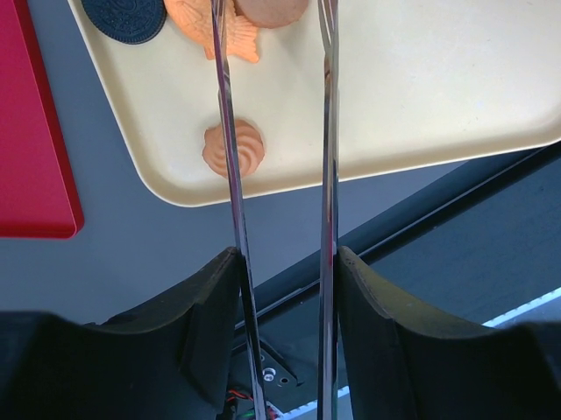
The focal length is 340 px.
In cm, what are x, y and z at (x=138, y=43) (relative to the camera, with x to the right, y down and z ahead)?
(-8.9, -10.1, 20.4)

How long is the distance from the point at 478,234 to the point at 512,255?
3.8 cm

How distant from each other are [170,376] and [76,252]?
0.893 feet

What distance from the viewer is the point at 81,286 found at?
30.4cm

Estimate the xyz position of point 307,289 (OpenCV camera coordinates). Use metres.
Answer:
(0.020, 0.072, 0.313)

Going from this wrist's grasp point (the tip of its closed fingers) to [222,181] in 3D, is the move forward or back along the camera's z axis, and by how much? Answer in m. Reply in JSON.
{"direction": "forward", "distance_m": 0.106}

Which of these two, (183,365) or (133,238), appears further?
(133,238)

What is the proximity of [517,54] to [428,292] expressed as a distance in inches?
7.61

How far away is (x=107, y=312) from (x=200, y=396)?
0.922 feet

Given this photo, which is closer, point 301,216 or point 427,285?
point 301,216

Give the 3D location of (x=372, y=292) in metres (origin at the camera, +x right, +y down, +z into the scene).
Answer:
(0.024, 0.022, 0.093)

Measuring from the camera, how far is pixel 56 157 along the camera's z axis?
0.24m

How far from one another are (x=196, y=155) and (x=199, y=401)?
0.19 meters

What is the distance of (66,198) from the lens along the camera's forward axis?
0.857 ft

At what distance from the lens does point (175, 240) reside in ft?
0.92

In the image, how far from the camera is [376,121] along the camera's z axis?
235 mm

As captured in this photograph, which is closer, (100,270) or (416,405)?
(416,405)

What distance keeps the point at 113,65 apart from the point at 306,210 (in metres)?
0.17

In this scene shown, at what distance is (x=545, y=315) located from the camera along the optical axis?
12.22 inches

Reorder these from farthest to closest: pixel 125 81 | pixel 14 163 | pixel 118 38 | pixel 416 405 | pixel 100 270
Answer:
pixel 100 270, pixel 14 163, pixel 125 81, pixel 118 38, pixel 416 405

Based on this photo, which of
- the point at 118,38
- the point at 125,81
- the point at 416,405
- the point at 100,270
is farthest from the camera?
the point at 100,270

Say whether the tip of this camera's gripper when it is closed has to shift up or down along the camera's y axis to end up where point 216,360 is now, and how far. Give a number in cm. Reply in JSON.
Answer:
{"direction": "down", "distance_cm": 2.6}

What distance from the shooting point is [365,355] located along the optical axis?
3.57 inches

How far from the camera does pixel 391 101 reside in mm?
229

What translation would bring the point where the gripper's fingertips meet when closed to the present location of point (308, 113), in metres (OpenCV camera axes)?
(0.015, -0.085, 0.084)

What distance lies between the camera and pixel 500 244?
0.915 feet

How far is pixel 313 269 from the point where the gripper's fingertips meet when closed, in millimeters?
158
